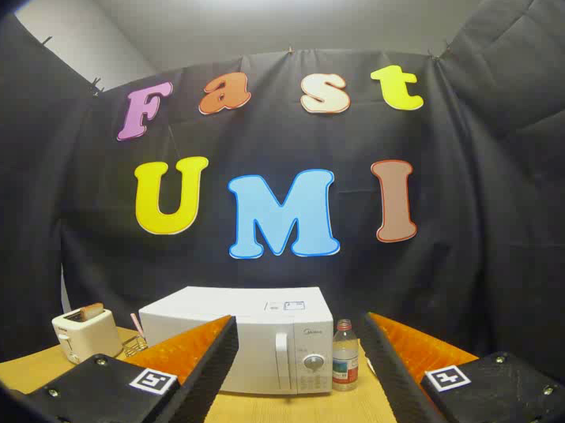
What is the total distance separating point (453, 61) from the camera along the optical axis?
75.2 centimetres

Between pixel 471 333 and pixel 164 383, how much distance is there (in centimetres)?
95.9

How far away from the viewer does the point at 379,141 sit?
0.818m

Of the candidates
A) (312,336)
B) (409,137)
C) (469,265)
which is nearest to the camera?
(312,336)

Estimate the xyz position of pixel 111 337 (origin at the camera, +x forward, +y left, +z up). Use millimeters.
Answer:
(547, 516, -416)

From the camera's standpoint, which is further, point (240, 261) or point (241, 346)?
point (240, 261)

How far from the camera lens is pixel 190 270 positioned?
809 millimetres

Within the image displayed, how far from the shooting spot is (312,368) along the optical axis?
39.9 cm

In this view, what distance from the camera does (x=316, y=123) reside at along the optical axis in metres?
0.861

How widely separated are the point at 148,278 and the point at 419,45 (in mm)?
2476

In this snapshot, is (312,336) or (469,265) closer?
(312,336)

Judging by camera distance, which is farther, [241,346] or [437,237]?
[437,237]

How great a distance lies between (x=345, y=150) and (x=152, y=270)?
823 millimetres

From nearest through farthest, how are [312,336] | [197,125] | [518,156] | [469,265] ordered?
[312,336]
[518,156]
[469,265]
[197,125]

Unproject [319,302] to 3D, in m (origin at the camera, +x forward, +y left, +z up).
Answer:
(0.526, -0.078, -0.227)

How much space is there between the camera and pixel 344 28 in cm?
155.7

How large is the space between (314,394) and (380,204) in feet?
2.119

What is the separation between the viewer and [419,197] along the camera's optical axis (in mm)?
765

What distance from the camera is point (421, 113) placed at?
820mm

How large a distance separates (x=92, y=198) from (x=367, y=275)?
1129mm

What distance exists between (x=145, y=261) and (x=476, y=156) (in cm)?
124.7

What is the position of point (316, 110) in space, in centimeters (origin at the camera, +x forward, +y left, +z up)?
(87.5, -11.8, 42.7)

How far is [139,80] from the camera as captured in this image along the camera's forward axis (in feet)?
3.383
